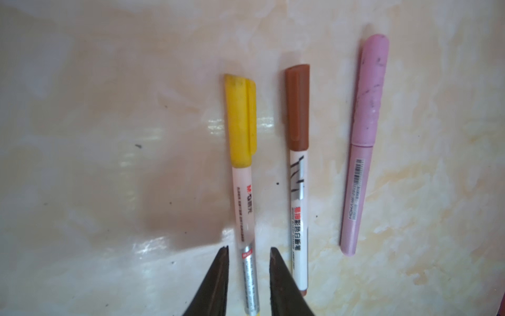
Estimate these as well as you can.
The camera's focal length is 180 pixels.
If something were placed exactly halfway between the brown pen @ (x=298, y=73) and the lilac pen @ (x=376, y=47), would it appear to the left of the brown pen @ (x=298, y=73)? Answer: No.
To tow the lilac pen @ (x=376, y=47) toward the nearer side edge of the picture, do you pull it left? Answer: No.
